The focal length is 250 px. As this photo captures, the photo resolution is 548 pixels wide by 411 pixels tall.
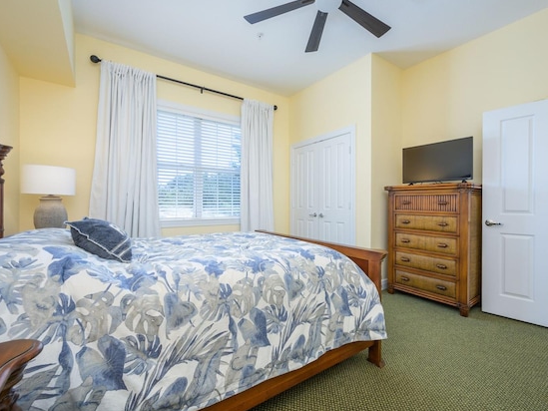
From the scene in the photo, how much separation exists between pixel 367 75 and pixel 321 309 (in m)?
2.84

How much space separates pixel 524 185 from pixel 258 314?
8.60 feet

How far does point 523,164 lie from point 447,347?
1.76m

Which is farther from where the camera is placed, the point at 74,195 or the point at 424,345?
the point at 74,195

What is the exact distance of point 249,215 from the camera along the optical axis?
378 centimetres

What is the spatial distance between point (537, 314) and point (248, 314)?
261 cm

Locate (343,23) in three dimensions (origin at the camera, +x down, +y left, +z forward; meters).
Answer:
(-1.81, -0.70, 2.48)

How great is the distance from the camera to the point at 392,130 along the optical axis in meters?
3.24

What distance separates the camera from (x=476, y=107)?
2687mm

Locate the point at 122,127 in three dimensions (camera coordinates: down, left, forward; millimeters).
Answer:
(-878, 1685, 2915)

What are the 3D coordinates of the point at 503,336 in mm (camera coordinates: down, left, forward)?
(1037, -1821, 1942)

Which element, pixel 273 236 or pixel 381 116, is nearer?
pixel 273 236

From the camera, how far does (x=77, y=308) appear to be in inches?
36.0

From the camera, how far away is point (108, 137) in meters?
2.83

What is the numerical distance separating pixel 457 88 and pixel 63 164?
4.40 m

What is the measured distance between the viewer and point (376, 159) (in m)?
3.07

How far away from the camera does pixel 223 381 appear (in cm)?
108

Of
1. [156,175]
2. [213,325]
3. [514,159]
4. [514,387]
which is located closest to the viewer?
[213,325]

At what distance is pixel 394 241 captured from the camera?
2960 millimetres

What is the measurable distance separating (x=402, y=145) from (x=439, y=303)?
199cm

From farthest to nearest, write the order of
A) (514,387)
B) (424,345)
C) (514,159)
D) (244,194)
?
1. (244,194)
2. (514,159)
3. (424,345)
4. (514,387)

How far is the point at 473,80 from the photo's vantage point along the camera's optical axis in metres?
2.71

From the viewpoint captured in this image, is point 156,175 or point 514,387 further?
point 156,175
